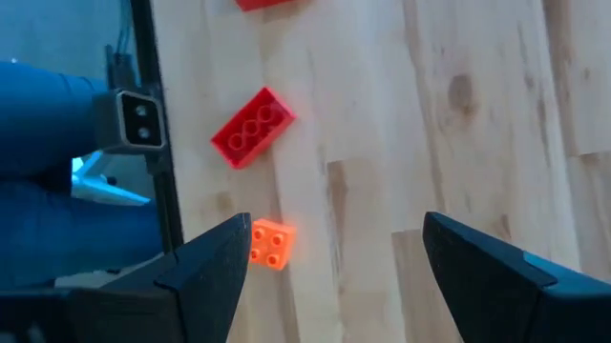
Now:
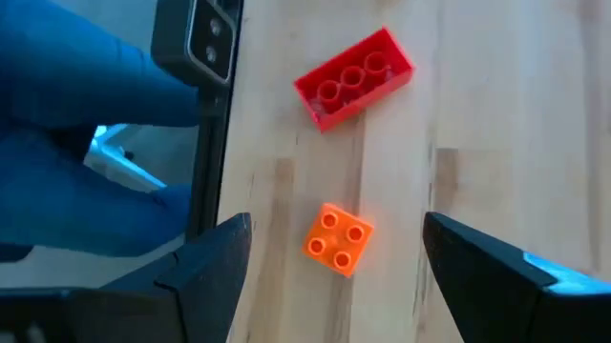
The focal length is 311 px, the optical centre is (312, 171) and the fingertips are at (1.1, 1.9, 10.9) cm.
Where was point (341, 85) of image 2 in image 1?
[244, 135]
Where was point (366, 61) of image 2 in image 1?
[258, 114]
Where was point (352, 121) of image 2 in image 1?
[263, 155]
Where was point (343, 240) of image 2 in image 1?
[270, 246]
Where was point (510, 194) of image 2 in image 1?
[383, 188]
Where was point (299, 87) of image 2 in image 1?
[215, 142]
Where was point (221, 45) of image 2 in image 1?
[150, 122]
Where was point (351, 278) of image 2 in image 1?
[286, 269]
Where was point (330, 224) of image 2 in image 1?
[259, 237]
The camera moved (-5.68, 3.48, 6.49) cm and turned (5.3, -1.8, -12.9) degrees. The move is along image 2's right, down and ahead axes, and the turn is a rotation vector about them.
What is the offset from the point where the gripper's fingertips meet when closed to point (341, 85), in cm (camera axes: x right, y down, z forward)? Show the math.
Same point in image 1: (244, 135)
Lens distortion: small
Without the rotation = (244, 135) rotated by (-5.3, 1.8, 12.9) degrees = (261, 151)
Parallax in x = 261 − 341 = -80 px
Pixels from centre = 261 − 312 = -51 px
Depth = (focal length × move right − pixels from centre × move ahead) ÷ parallax = (311 × (-5.68) − (-51) × 6.49) ÷ (-80) = (-1766.48 − (-330.99)) ÷ (-80) = -1435.49 ÷ (-80) = 17.9 cm
Right of the camera = (x − centre x) × depth ÷ focal length = (341 − 312) × 17.9 ÷ 311 = 1.7 cm
Down from the camera = (y − centre y) × depth ÷ focal length = (85 − 171) × 17.9 ÷ 311 = -4.9 cm
Offset = (right, down, depth) − fingertips = (1.7, -4.9, 17.9) − (1.1, 1.9, 10.9) = (0.6, -6.8, 7.0) cm
Would closing now pinch that exact spot? no
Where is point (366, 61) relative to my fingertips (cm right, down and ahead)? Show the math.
Same point in image 1: (258, 114)
Lens distortion: small
Without the rotation = (258, 114) rotated by (-5.3, 1.8, 12.9) degrees = (279, 134)
Parallax in x = 279 − 366 = -87 px
Pixels from centre = 279 − 312 = -33 px
Depth = (focal length × move right − pixels from centre × move ahead) ÷ parallax = (311 × (-5.68) − (-33) × 6.49) ÷ (-87) = (-1766.48 − (-214.17)) ÷ (-87) = -1552.31 ÷ (-87) = 17.8 cm
Right of the camera = (x − centre x) × depth ÷ focal length = (366 − 312) × 17.8 ÷ 311 = 3.1 cm
Down from the camera = (y − centre y) × depth ÷ focal length = (61 − 171) × 17.8 ÷ 311 = -6.3 cm
Offset = (right, down, depth) − fingertips = (3.1, -6.3, 17.8) − (1.1, 1.9, 10.9) = (2.0, -8.2, 6.9) cm
Would closing now pinch that exact spot? no
